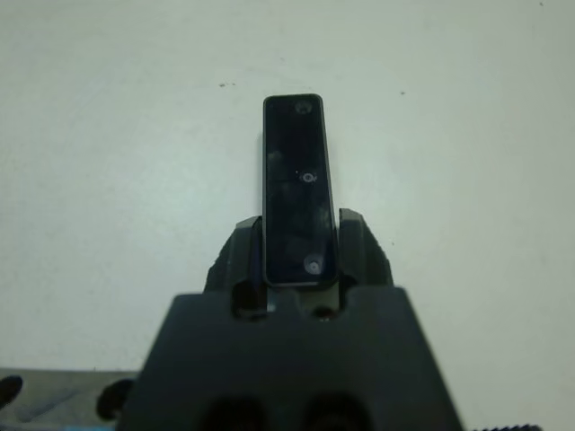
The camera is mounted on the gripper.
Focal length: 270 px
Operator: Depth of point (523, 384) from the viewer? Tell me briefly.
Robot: The camera is separated from point (523, 384) by 9.9 cm.
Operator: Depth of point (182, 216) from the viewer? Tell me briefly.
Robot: The camera is separated from point (182, 216) by 11.7 cm.
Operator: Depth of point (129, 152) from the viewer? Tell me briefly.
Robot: The camera is separated from point (129, 152) by 12.6 cm.
